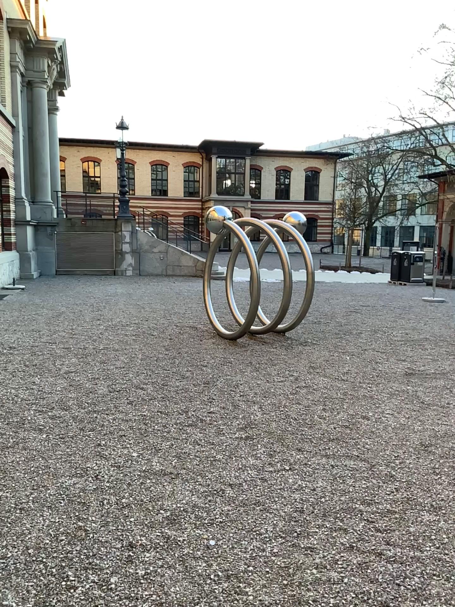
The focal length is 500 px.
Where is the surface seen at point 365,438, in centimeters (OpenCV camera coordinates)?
(115, 117, 416)

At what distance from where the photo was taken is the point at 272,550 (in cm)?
266

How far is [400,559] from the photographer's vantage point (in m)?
2.59

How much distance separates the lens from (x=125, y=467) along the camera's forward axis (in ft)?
11.6

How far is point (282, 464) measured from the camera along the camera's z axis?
3.66 metres

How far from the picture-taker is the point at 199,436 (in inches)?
162

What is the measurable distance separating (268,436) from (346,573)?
5.65 feet

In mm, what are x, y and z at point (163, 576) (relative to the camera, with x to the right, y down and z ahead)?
(-305, 1350, 2426)

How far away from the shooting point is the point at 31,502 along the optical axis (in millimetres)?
3061

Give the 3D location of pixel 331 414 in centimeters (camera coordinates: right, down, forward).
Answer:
(97, 109, 464)

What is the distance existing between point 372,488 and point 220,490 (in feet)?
3.32

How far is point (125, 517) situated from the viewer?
2.91 metres

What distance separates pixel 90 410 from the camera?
4.57m

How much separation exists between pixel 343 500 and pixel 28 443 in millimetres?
2388

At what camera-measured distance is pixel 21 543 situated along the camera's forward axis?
266 cm
